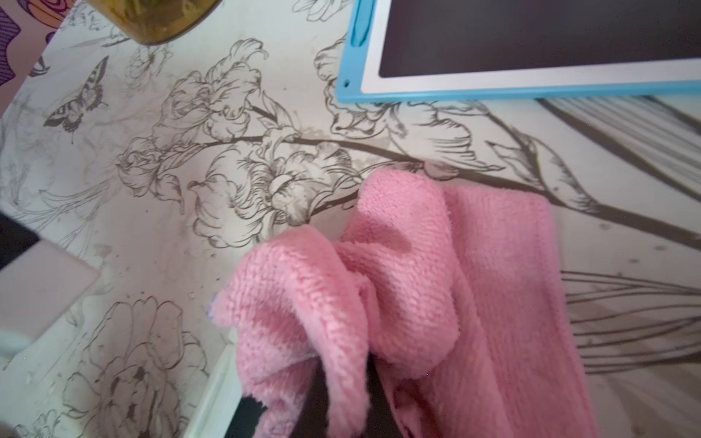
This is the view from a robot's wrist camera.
Find the distance between pixel (586, 240) and the camera.
Answer: About 9.4 cm.
Find the distance between pixel (100, 228) and the camera.
Answer: About 18.0 cm.
Find the distance between pixel (555, 400) and the camera.
Answer: About 8.1 cm.
